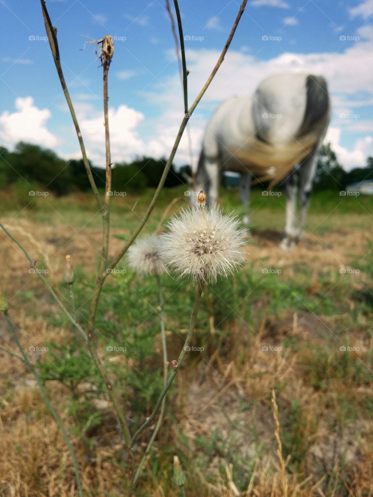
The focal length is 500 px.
distance between the thin green plant stem seen at column 105, row 251 and the white dandelion seed head seen at column 204, row 243 (mm) ... 47
distance between point column 209, row 394 and point column 340, row 398 (mm) ... 86
distance between point column 353, row 404 and point column 222, row 245 (mm) ... 171
more distant of point column 353, row 404 / the white dandelion seed head seen at column 204, row 243 ... point column 353, row 404
distance from camera to the thin green plant stem seen at column 105, row 251 (mm) ... 234
